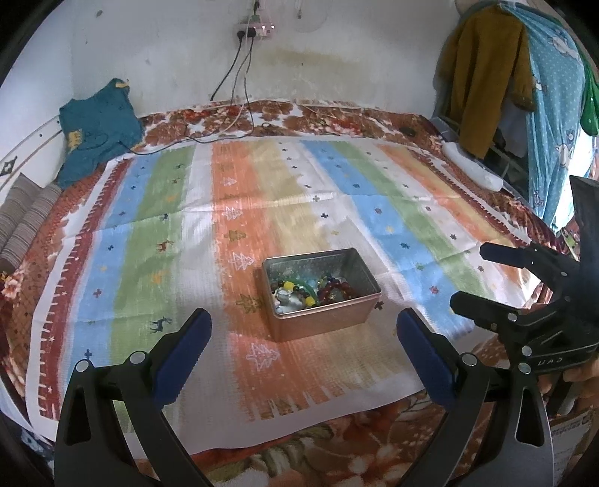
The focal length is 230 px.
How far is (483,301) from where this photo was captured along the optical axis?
110mm

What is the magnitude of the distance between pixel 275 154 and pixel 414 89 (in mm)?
1081

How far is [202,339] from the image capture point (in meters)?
0.096

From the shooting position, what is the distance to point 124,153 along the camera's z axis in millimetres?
607

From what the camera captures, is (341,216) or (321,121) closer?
(341,216)

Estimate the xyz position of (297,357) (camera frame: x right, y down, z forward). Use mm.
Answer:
(-8, 139, 267)

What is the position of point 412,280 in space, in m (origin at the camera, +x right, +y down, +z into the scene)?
(0.200, 0.060, 0.385)

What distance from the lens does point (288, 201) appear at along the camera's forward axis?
50.3 centimetres

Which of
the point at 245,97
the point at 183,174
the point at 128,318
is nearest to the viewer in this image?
the point at 128,318

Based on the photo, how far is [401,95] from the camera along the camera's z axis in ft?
3.494

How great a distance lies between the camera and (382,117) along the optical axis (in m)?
1.069

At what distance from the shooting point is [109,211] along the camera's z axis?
1.344 feet

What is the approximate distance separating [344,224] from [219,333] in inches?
12.72

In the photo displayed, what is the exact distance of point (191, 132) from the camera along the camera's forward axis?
74.4 centimetres

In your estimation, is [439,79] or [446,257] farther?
[439,79]

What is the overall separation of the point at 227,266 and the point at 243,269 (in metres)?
0.027

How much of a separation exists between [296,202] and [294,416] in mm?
418

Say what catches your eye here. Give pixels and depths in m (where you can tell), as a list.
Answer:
- teal garment (97, 127)
- striped cloth (240, 210): 0.463 m
- floral bedspread (307, 116): 0.931 m
- rectangular metal tin (326, 322): 0.280 m
